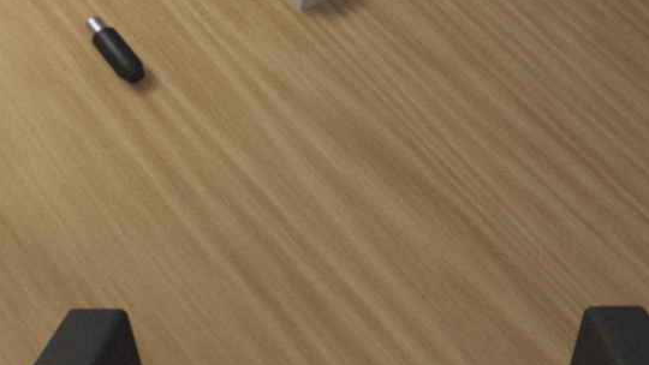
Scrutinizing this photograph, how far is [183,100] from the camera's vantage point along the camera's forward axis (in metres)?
0.338

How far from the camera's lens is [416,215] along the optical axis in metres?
0.330

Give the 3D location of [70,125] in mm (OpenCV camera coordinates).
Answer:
(-148, -33, 318)

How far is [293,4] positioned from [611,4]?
280 millimetres

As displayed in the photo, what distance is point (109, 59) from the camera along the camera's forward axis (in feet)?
1.073

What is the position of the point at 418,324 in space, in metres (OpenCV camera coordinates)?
(0.053, 0.080, 0.301)

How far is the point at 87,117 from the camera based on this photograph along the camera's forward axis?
32.2cm

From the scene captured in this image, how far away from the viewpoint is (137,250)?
293mm

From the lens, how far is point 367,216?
1.064 feet

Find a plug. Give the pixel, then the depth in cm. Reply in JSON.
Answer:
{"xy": [115, 51], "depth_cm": 32.6}

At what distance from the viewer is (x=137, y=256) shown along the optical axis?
29.2 centimetres

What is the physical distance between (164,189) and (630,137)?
0.331 metres

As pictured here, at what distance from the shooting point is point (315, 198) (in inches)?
12.75

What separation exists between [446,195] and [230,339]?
0.519 feet
